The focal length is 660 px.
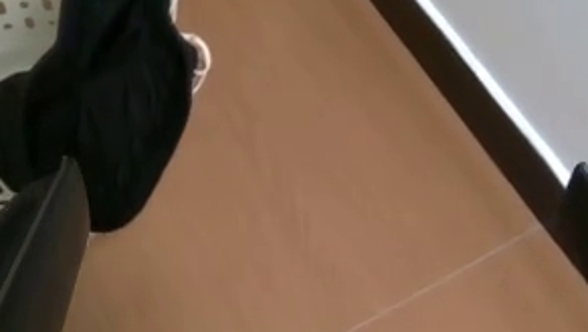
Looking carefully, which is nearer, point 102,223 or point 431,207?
point 102,223

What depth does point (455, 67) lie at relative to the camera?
0.97m

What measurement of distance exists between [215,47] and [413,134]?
1.106 ft

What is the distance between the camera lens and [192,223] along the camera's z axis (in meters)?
0.89

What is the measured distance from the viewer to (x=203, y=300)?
836 mm

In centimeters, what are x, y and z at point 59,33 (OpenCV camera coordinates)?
(-19.8, -11.1, 56.0)

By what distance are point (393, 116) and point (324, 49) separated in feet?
0.53

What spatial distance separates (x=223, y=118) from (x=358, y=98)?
0.21m

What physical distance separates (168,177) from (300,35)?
33.2 centimetres

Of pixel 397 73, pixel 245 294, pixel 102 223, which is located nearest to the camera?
pixel 102 223

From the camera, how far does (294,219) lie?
0.91 metres

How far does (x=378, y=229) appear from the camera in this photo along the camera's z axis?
91.0cm

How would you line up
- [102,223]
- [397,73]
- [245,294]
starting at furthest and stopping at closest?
[397,73], [245,294], [102,223]

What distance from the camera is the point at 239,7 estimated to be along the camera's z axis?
1.10 metres

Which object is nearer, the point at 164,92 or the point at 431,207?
the point at 164,92

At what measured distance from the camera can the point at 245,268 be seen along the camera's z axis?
34.07 inches

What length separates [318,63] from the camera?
1.05 metres

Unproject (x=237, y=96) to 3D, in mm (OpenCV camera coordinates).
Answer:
(-86, -104, 1007)

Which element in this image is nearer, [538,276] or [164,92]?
[164,92]

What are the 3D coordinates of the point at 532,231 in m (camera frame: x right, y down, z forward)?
(0.334, 0.093, 0.925)

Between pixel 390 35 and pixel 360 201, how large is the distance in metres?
0.32

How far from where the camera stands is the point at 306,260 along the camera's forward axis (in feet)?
2.88

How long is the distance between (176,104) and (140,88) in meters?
0.03
